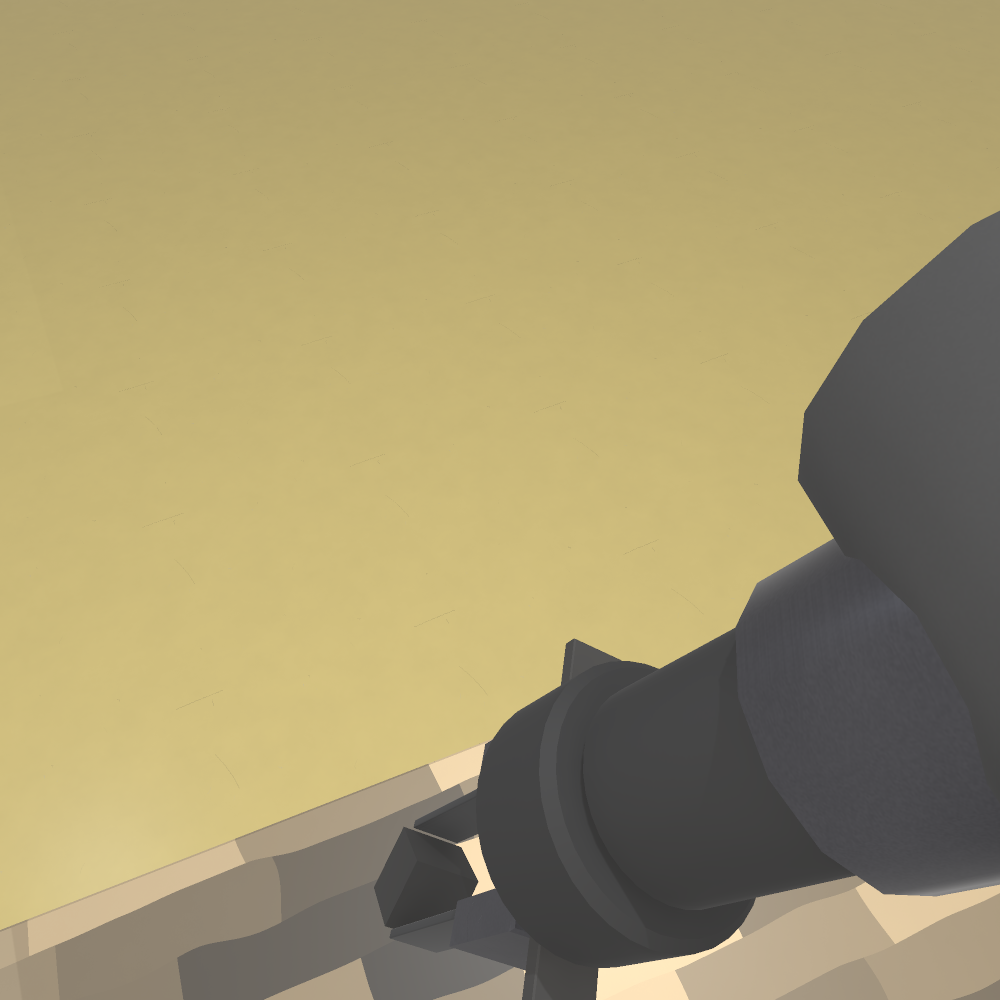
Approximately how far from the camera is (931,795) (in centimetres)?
14.0

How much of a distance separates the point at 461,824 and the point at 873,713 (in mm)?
218

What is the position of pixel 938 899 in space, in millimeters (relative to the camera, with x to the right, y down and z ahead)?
(256, 233, 503)

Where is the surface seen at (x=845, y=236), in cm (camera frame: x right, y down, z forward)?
(87.7, -66.9, 218.5)

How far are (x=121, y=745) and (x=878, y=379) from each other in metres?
1.394

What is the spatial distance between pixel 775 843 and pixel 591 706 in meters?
0.066

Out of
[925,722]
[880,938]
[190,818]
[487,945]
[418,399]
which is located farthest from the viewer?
[418,399]

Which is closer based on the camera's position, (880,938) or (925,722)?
(925,722)

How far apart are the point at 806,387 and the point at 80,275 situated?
5.636 ft

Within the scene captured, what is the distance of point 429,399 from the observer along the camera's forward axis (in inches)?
71.05

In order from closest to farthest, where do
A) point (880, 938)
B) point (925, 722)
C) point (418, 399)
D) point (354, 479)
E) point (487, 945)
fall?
point (925, 722) < point (487, 945) < point (880, 938) < point (354, 479) < point (418, 399)

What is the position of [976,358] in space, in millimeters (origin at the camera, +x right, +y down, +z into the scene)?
(70, -21, 127)

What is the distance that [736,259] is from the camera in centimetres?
212.2

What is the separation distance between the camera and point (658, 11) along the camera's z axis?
310.7 cm

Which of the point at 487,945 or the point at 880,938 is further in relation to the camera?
the point at 880,938

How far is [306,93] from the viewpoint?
2704mm

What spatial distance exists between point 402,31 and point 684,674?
10.795ft

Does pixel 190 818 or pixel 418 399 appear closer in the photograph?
pixel 190 818

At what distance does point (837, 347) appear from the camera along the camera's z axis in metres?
1.907

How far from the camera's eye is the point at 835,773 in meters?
0.151

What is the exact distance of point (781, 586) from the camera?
175 millimetres

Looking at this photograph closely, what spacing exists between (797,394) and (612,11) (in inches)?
79.86

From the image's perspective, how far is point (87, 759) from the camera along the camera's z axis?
4.266 feet
